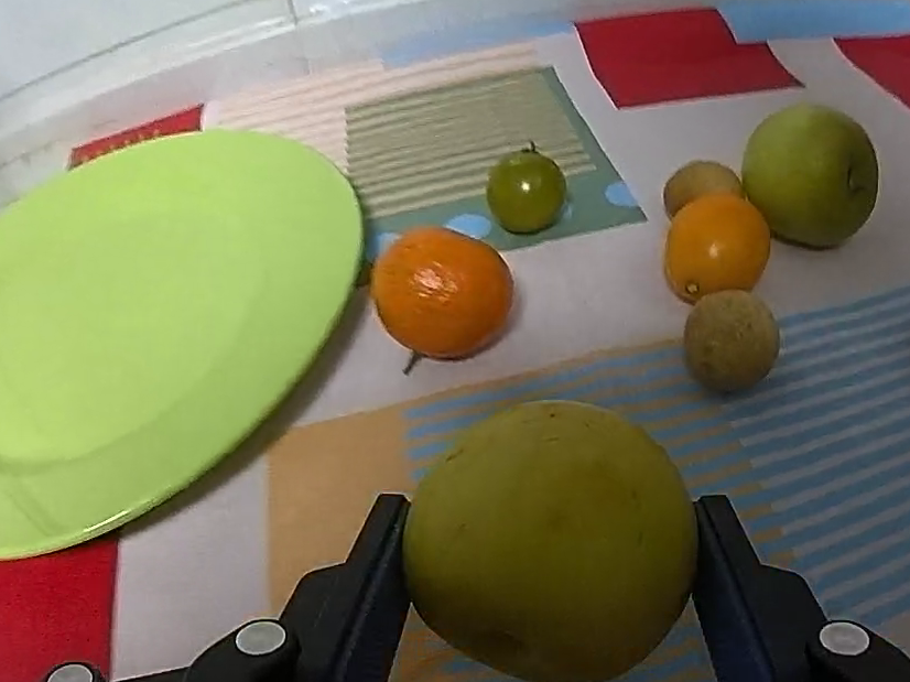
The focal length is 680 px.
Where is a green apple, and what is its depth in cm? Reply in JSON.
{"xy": [549, 536], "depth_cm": 8.9}
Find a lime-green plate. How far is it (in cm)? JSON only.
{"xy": [115, 332], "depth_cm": 21.0}
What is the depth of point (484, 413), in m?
0.186
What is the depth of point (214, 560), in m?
0.155
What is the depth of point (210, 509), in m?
0.166
